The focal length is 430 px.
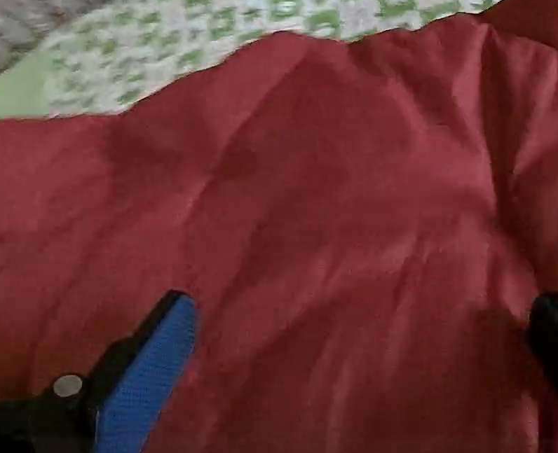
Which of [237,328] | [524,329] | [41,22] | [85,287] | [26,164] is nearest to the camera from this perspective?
[524,329]

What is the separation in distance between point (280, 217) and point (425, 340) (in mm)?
63

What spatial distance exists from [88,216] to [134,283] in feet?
0.233

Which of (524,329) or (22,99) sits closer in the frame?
(524,329)

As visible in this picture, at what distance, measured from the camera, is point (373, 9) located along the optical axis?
37.0 cm

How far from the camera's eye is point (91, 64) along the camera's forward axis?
56.1cm

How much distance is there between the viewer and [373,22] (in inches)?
14.37

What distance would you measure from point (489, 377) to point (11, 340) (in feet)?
0.727

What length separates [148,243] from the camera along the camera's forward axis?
18.0cm

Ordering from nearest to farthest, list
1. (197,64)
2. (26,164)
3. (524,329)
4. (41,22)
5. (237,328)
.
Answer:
(524,329)
(237,328)
(26,164)
(197,64)
(41,22)

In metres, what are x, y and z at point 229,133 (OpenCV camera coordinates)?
(-0.023, -0.042, 0.194)

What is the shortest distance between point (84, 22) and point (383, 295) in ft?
2.062

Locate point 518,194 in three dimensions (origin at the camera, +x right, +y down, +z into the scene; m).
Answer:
(0.073, -0.008, 0.117)

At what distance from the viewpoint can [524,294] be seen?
106 mm

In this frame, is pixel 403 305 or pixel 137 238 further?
pixel 137 238

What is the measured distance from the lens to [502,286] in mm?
109

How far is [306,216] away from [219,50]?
36.5 centimetres

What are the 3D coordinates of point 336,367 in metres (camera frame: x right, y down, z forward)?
(0.015, 0.039, 0.114)

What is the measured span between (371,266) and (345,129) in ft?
0.166

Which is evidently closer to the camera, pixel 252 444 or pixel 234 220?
pixel 252 444

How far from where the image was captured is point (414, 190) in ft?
0.418

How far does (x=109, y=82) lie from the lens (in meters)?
0.518

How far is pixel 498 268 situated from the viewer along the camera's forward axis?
4.43 inches
